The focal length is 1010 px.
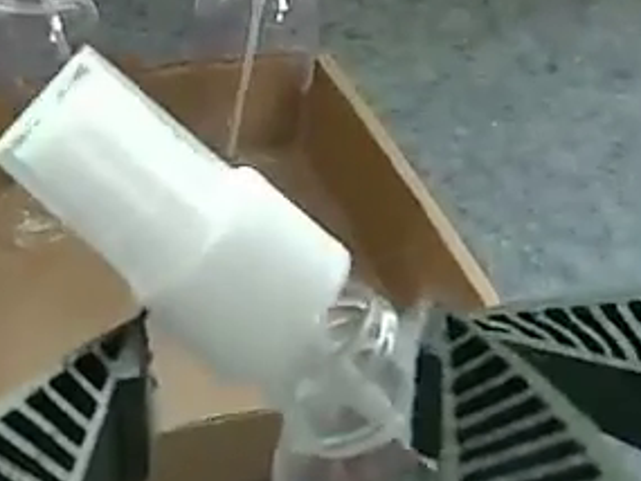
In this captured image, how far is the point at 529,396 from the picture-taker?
11.1cm

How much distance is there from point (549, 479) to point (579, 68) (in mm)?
446

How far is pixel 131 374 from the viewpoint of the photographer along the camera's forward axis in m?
0.115

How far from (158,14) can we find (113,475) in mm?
451

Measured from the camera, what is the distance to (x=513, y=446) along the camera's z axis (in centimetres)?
10.5

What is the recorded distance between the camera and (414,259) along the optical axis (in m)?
0.386

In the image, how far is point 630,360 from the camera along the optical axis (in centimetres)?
14.3

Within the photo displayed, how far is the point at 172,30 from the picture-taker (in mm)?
522

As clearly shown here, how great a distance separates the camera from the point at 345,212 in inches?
17.05

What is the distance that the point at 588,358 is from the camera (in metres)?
0.144

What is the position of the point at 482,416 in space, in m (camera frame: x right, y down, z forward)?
(0.017, 0.018, 0.110)

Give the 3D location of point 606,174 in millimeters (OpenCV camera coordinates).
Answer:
(125, -30, 465)

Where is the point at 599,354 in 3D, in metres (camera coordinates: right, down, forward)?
(0.038, 0.015, 0.146)

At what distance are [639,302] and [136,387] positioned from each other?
7.4 centimetres

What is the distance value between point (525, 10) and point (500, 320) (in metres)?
0.428

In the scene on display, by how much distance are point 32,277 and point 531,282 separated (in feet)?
0.639

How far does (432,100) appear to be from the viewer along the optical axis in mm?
490
